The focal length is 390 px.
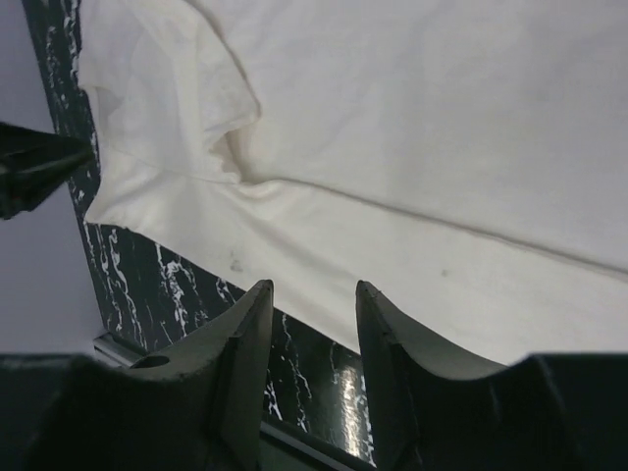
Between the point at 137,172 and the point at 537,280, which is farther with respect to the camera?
the point at 137,172

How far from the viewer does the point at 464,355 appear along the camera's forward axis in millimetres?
78

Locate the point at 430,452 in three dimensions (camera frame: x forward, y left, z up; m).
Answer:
(0.063, -0.019, -0.035)

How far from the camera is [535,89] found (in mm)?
198

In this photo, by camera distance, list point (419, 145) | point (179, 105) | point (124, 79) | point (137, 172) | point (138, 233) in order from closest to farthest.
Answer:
point (419, 145) → point (179, 105) → point (124, 79) → point (137, 172) → point (138, 233)

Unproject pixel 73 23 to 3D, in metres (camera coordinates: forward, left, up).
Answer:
(0.442, 0.285, 0.252)

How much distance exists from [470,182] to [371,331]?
0.154 meters

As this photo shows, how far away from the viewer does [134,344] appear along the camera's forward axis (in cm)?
58.4

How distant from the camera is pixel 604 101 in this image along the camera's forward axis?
18.3 centimetres

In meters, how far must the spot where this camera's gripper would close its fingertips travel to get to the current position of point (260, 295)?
0.029

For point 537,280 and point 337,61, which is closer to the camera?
point 537,280

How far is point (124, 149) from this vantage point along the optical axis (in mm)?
448

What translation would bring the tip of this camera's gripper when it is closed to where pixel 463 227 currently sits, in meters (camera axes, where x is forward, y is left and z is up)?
(0.089, -0.092, 0.027)

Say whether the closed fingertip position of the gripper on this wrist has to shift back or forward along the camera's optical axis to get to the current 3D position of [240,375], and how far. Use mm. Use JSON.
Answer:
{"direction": "back", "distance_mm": 61}

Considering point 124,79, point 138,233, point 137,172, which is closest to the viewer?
point 124,79

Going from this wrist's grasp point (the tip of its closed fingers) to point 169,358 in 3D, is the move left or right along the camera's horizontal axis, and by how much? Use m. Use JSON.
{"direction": "left", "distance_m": 0.028}

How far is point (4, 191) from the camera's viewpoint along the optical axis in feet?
1.053

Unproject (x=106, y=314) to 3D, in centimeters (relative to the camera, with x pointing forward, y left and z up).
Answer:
(61.7, 34.2, -12.1)

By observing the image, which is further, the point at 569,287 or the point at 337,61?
the point at 337,61

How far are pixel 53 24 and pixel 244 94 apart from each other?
0.340 metres

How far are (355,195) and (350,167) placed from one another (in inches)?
0.81

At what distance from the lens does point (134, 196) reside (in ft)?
1.510

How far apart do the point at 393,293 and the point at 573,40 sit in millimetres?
180

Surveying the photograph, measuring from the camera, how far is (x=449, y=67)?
0.718 ft

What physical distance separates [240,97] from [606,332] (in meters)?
0.300

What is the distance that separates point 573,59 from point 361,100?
0.391 ft

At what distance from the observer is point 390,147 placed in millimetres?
253
